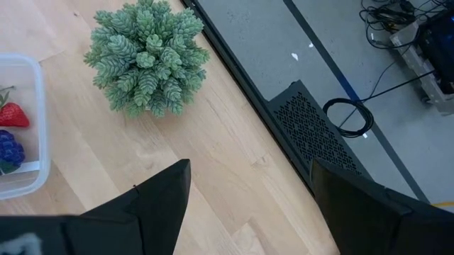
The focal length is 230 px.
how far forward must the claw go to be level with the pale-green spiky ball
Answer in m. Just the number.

0.158

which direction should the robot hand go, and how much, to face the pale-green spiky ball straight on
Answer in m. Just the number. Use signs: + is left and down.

(+0.099, -0.043)

